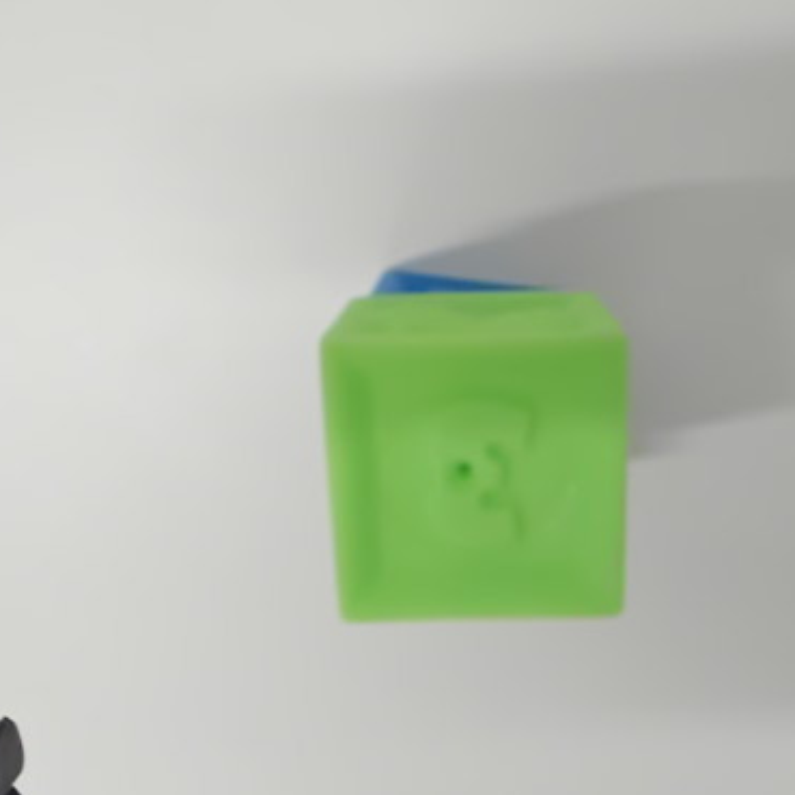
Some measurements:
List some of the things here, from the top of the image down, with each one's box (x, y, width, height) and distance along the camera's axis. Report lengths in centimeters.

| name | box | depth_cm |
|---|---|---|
| blue block | [373, 269, 161, 26] | 28.5 |
| green block | [321, 291, 306, 329] | 20.1 |

